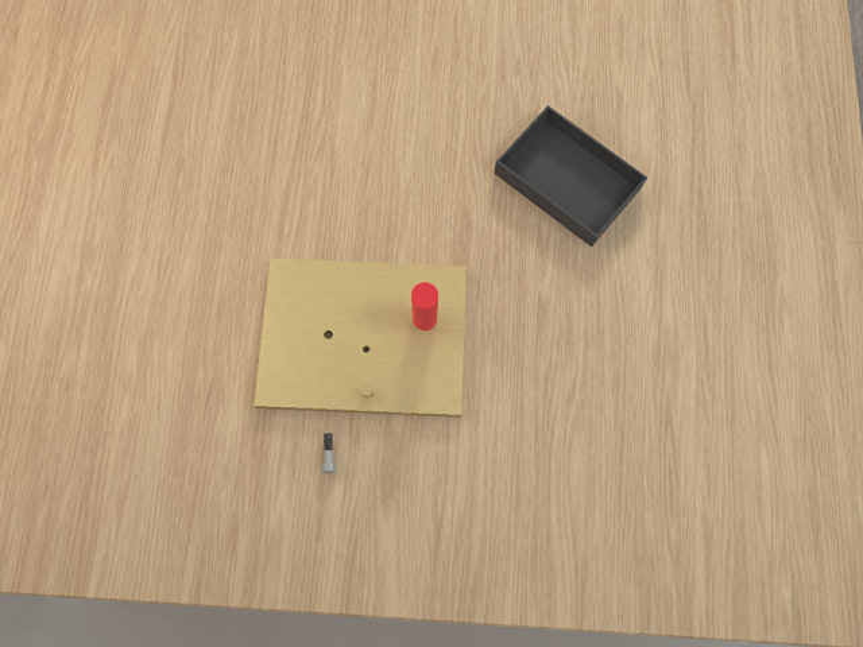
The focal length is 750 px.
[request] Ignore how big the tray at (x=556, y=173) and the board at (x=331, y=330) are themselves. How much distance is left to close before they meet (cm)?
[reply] 9.0
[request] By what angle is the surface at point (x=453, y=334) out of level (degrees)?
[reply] 0
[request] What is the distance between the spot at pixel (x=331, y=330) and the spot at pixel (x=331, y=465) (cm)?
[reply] 11.3
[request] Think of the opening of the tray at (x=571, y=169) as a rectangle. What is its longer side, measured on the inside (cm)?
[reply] 10.8
